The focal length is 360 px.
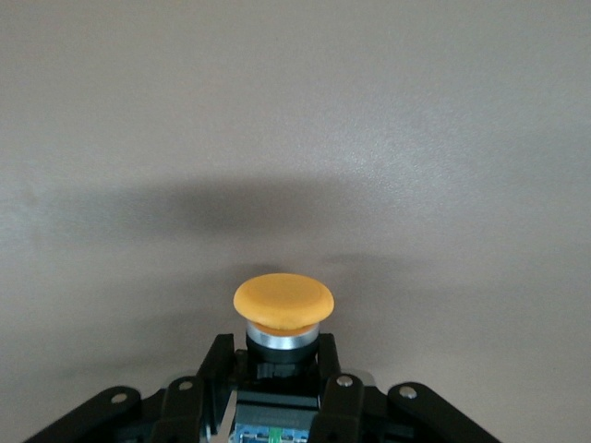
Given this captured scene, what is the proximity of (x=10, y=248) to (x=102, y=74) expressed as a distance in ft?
0.351

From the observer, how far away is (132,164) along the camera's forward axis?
186 mm

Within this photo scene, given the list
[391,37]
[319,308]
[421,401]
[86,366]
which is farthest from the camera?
[86,366]

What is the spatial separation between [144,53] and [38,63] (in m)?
0.056

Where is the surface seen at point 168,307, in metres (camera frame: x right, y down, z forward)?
(-0.070, 0.046, 0.194)

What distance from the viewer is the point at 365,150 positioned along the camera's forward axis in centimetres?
18.2

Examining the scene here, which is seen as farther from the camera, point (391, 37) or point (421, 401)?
point (391, 37)

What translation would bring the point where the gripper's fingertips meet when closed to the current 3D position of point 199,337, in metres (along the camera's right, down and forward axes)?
(-0.043, 0.003, 0.032)

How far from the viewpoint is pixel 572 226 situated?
0.184 metres

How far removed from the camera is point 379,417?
10.5 centimetres

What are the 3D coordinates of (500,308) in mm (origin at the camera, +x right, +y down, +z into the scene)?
(108, 46, 189)

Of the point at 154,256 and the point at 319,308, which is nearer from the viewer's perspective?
the point at 319,308

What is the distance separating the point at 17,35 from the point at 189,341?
18.2 centimetres

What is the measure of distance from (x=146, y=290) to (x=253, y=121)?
107 mm

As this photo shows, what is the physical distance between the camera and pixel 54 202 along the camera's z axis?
18.9 centimetres

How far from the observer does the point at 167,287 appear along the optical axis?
19.3 centimetres

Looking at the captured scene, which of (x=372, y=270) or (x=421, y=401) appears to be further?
(x=372, y=270)

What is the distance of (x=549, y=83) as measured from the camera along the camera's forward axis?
0.176 meters

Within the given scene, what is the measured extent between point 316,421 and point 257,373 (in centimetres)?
5.7

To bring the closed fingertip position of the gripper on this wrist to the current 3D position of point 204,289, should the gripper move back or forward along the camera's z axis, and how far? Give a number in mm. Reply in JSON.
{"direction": "forward", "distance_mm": 29}

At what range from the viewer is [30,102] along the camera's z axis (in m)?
0.184

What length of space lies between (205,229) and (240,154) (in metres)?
0.043

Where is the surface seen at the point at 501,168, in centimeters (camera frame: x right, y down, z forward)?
(10.4, -2.8, 18.1)

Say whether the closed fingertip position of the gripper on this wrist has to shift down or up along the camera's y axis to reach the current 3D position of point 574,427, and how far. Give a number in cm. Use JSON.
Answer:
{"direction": "down", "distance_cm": 5.3}

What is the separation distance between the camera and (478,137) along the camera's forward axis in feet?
0.590

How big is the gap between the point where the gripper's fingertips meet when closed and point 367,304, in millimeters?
57

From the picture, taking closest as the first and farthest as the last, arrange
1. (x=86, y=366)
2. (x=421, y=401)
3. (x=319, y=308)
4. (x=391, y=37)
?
(x=421, y=401), (x=319, y=308), (x=391, y=37), (x=86, y=366)
